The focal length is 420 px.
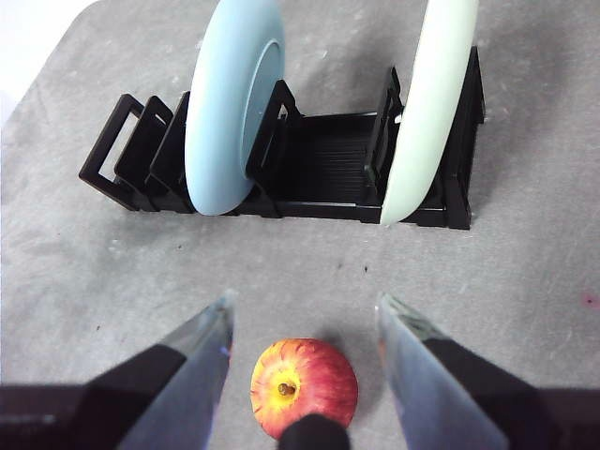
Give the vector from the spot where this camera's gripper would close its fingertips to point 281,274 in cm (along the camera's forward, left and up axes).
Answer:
(26.0, 2.4, -2.1)

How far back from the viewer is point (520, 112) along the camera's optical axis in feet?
1.21

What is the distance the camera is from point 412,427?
0.10 m

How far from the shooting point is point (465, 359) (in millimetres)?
91

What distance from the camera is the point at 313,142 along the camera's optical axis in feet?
1.47

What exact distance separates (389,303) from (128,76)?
0.70m

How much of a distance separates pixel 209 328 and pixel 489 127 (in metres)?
0.35

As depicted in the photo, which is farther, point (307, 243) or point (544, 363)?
point (307, 243)

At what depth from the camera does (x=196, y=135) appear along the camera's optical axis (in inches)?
11.22

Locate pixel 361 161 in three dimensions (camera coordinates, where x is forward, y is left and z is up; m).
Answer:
(0.411, -0.052, 0.061)

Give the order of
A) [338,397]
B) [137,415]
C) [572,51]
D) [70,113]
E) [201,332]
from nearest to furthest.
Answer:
[137,415], [201,332], [338,397], [572,51], [70,113]

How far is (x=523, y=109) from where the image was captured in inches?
14.47

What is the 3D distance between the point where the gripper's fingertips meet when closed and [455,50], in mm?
151

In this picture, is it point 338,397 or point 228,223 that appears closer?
point 338,397

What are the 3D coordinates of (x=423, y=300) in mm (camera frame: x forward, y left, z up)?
(329, -90, -60)

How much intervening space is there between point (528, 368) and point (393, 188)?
0.15m

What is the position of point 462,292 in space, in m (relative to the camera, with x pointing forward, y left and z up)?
(0.319, -0.117, -0.052)

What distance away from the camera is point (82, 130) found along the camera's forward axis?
0.67 m

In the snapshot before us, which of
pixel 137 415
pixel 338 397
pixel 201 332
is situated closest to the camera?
pixel 137 415

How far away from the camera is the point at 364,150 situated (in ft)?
1.37

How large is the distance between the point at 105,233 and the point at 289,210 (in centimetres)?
26.1

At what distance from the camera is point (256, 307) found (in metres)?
0.39

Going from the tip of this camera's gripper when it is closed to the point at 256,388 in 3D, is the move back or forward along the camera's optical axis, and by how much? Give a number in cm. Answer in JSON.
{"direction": "forward", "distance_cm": 15.2}

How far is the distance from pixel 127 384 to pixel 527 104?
1.278 ft

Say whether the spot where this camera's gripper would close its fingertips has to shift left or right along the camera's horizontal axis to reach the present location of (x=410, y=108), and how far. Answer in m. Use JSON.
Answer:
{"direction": "right", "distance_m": 0.052}

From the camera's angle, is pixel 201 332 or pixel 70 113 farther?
pixel 70 113

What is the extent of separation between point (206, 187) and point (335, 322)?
0.494 feet
